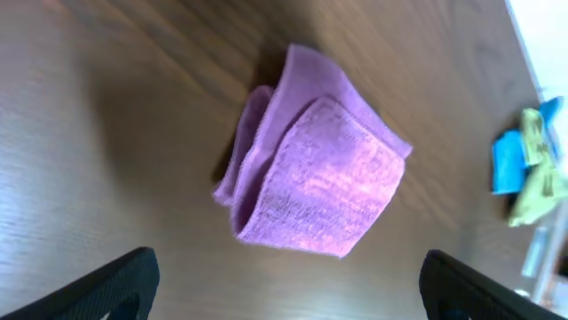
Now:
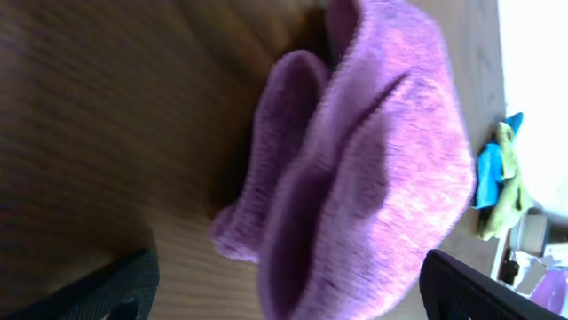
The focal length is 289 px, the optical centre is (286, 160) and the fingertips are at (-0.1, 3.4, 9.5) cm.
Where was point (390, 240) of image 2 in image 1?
[331, 200]
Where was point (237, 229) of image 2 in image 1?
[224, 190]
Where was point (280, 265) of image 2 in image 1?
[244, 206]
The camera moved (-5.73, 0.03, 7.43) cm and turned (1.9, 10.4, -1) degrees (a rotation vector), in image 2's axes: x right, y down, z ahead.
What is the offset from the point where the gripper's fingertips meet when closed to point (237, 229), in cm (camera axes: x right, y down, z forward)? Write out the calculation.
Same point in image 1: (224, 190)
Lens distortion: small
Without the rotation = (224, 190) rotated by (-1.9, -10.4, 1) degrees = (165, 200)
Shift in x = 165 - 237 = -72 px
Pixels from centre = 165 - 286 = -121 px
Depth = (focal length × move right - pixels from centre × move ahead) / shift = (289 × (-5.73) - (-121) × 7.43) / (-72) = (-1655.97 - (-899.03)) / (-72) = -756.94 / (-72) = 10.5 cm
Right of the camera = (x - centre x) × depth / focal length = (237 - 286) × 10.5 / 289 = -1.8 cm
Down from the camera = (y - centre y) × depth / focal length = (229 - 160) × 10.5 / 289 = 2.5 cm
From the fingertips = (right, down, depth) - fingertips = (-1.8, 2.5, 10.5) - (-0.1, 3.4, 9.5) = (-1.7, -0.9, 1.0) cm
Between the fingers? maybe
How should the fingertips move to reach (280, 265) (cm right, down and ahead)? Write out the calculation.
Same point in image 1: (244, 206)
Lens distortion: small
Without the rotation = (244, 206) rotated by (-1.9, -10.4, 1) degrees = (187, 217)
Shift in x = 187 - 280 = -93 px
Pixels from centre = 187 - 286 = -99 px
Depth = (focal length × move right - pixels from centre × move ahead) / shift = (289 × (-5.73) - (-99) × 7.43) / (-93) = (-1655.97 - (-735.57)) / (-93) = -920.4 / (-93) = 9.9 cm
Right of the camera = (x - centre x) × depth / focal length = (280 - 286) × 9.9 / 289 = -0.2 cm
Down from the camera = (y - centre y) × depth / focal length = (265 - 160) × 9.9 / 289 = 3.6 cm
From the fingertips = (right, down, depth) - fingertips = (-0.2, 3.6, 9.9) - (-0.1, 3.4, 9.5) = (-0.1, 0.2, 0.4) cm
Between the fingers? yes
